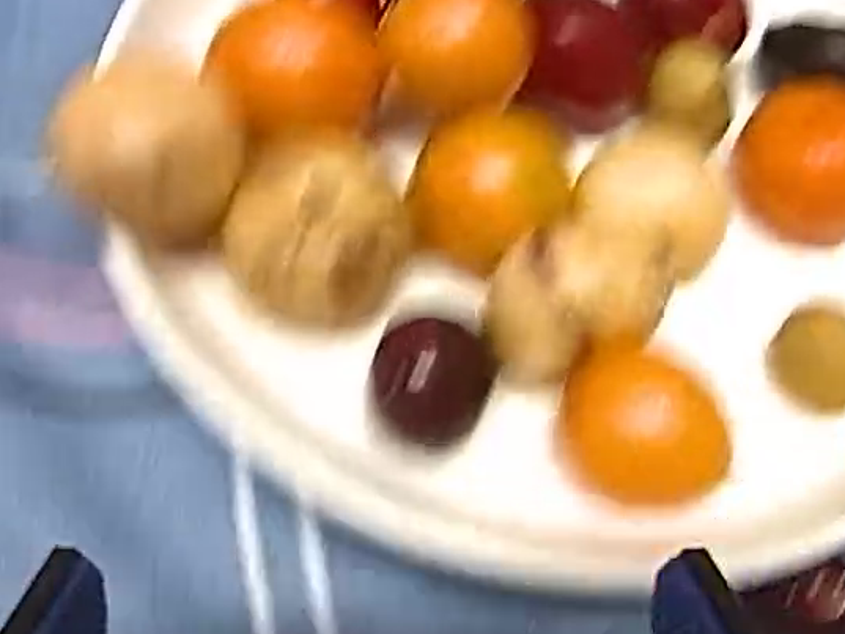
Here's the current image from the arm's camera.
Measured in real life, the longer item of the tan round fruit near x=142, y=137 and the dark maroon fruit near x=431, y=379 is the tan round fruit.
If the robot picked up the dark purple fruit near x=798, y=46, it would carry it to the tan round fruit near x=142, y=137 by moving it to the left in the frame.
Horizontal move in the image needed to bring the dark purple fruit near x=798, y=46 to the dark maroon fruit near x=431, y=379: left.
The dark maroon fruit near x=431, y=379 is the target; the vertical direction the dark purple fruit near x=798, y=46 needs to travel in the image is down.
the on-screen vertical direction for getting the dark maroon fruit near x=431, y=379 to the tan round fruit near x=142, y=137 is up
